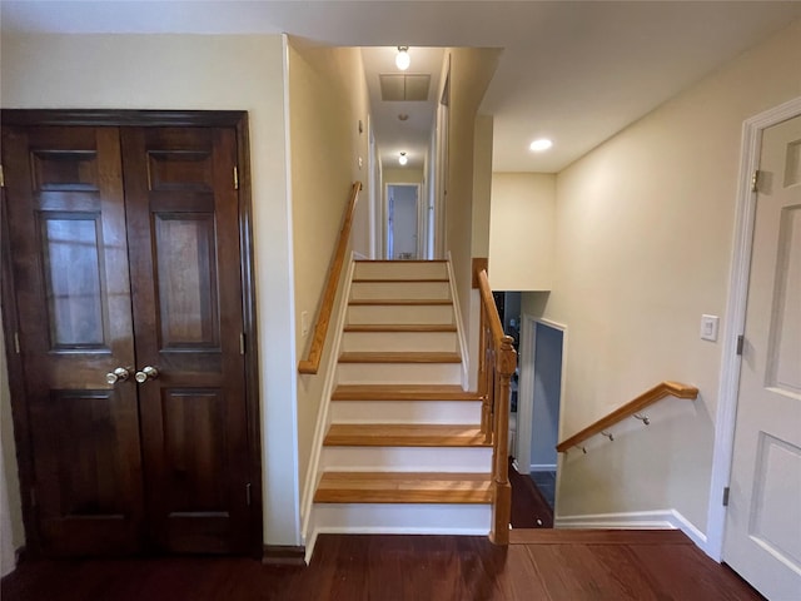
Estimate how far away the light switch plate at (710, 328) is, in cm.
177.8
